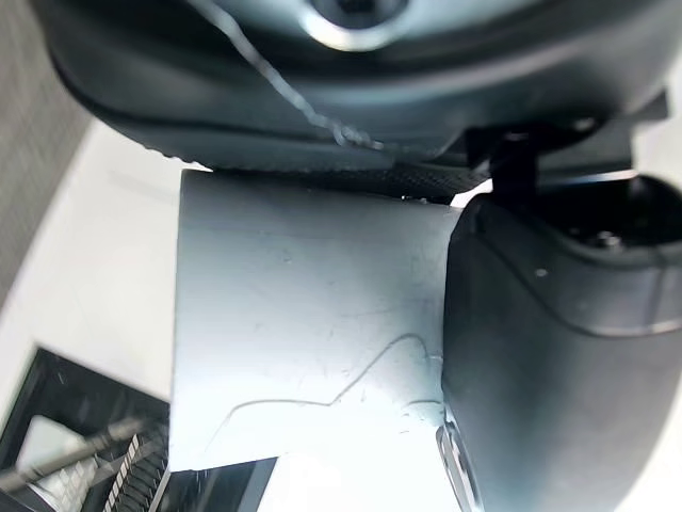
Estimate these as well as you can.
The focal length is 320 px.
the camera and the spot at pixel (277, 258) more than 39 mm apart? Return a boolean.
True

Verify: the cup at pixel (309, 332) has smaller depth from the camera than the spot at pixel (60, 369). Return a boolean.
True

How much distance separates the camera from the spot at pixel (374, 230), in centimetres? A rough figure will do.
About 8 cm

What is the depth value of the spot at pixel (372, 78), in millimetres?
About 40 mm

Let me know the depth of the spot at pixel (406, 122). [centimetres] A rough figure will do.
About 5 cm

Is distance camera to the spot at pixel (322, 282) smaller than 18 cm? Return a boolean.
True

